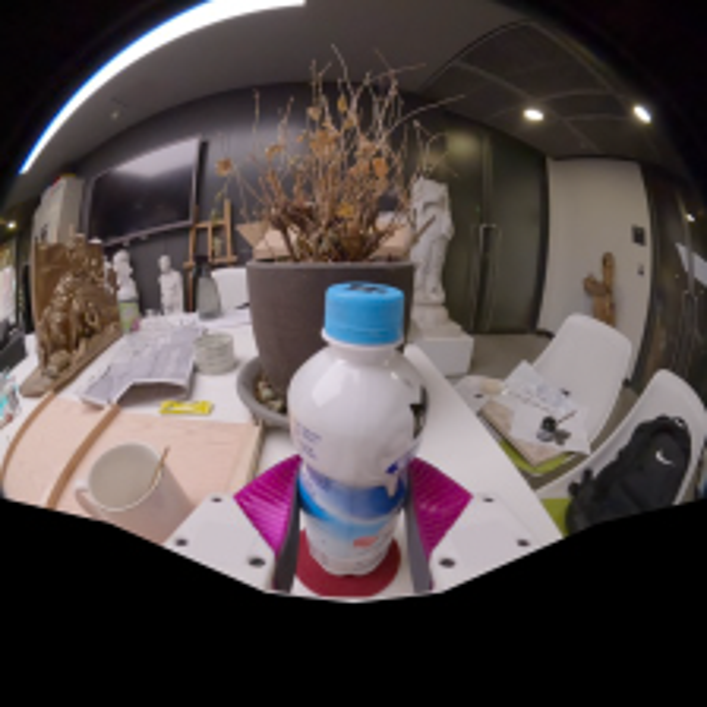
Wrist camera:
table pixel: (468,456)
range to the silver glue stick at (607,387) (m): No silver glue stick in view.
